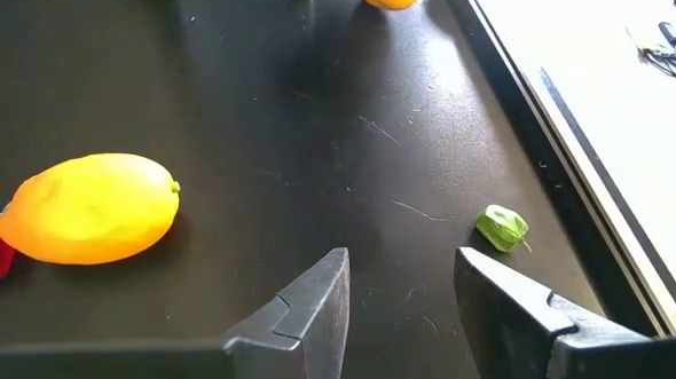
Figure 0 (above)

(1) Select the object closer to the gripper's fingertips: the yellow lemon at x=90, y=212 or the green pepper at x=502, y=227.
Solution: the yellow lemon
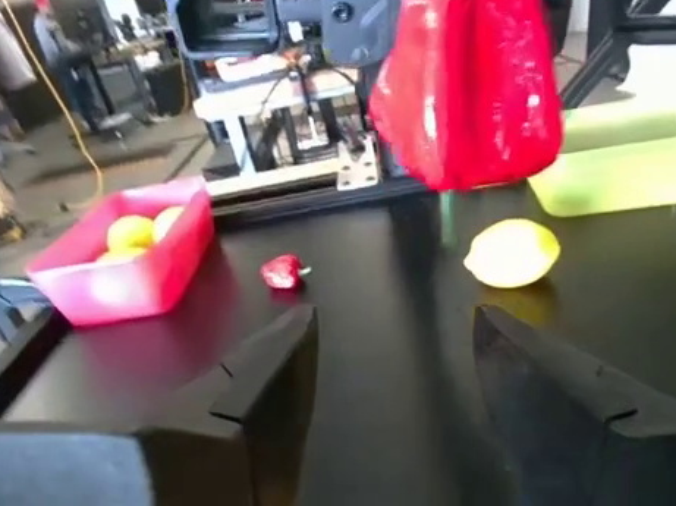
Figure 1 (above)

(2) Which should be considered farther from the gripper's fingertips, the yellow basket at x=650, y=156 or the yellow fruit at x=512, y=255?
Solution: the yellow basket
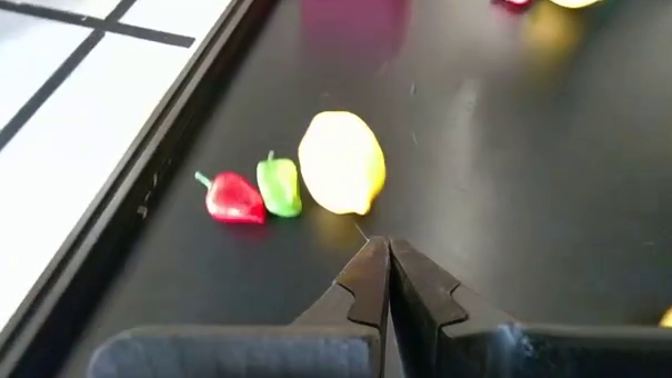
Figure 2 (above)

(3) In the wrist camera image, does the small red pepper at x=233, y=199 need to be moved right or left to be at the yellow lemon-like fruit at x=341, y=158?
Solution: right
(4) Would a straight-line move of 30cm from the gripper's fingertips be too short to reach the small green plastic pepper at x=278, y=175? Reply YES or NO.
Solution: NO
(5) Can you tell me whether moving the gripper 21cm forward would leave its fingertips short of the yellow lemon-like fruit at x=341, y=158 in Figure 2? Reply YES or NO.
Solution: NO
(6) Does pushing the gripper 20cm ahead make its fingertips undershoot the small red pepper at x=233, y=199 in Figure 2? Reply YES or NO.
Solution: NO
